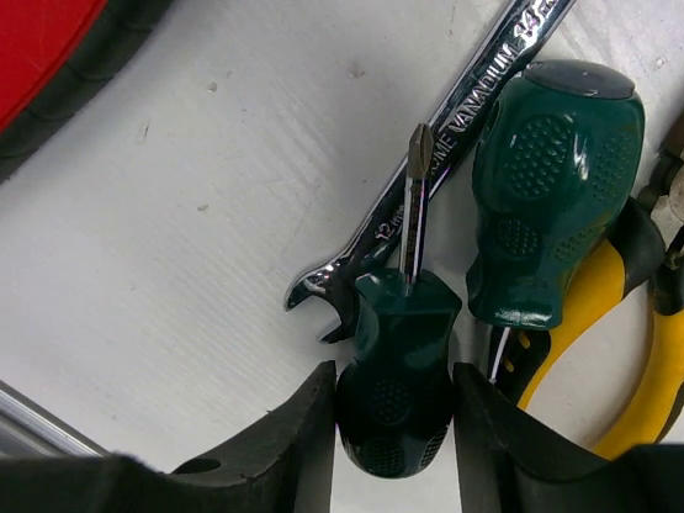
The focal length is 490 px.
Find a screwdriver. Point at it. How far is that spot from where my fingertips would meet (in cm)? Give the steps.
Where the fingertips would meet: at (393, 375), depth: about 14.9 cm
Screwdriver: at (396, 393), depth: about 12.3 cm
Ahead = object depth - fingertip depth = 12.3 - 14.9 = -2.6 cm
Right of the fingertips: about 0.1 cm
Down from the fingertips: about 0.1 cm
Straight-line distance = sqrt(ahead^2 + right^2 + down^2) = sqrt((-2.6)^2 + 0.1^2 + 0.1^2) = 2.6 cm
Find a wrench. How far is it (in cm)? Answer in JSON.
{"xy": [526, 24], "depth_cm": 10.6}
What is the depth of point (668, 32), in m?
0.108
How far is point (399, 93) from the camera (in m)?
0.116
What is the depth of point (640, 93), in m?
0.114
